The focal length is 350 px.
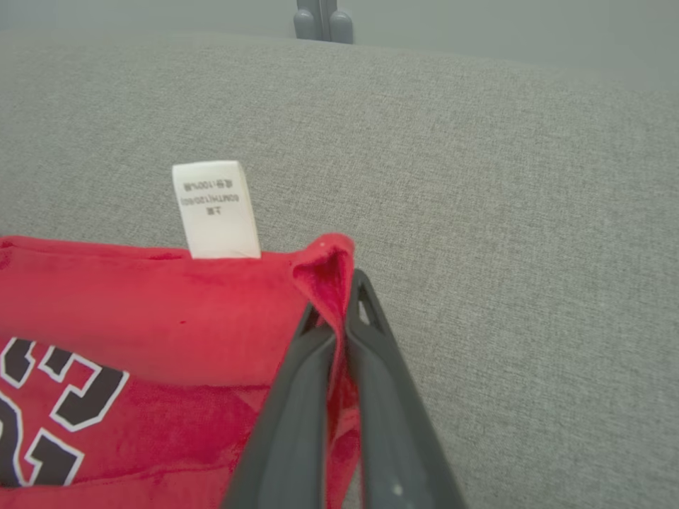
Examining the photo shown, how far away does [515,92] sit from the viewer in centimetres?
26.0

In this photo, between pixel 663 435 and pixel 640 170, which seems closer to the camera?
pixel 663 435

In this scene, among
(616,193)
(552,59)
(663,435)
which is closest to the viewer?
(663,435)

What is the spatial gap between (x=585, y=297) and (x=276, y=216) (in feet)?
0.553

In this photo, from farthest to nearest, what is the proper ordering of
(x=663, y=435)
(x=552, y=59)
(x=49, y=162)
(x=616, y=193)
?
(x=552, y=59)
(x=49, y=162)
(x=616, y=193)
(x=663, y=435)

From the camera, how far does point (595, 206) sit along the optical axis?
0.651ft

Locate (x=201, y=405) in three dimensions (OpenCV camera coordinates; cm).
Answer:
(-6.4, 7.1, 16.1)

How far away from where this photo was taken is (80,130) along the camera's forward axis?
271 mm

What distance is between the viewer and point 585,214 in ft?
0.643

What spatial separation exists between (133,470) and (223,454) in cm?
4.2

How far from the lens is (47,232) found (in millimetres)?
218

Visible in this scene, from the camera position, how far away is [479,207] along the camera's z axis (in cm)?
20.3

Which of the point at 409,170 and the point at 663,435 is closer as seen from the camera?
the point at 663,435

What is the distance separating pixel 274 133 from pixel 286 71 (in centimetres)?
8.4

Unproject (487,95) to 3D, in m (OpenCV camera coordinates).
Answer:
(0.110, -0.118, 0.258)

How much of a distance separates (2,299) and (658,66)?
797 millimetres

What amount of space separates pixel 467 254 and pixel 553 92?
0.166m

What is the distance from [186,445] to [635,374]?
0.664ft

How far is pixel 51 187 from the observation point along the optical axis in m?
0.240

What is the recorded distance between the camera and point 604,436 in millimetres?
144

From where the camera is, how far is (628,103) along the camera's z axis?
0.808 feet

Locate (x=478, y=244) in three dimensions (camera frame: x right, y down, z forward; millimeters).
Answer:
(76, -5, 191)

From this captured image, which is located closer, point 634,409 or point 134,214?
point 634,409
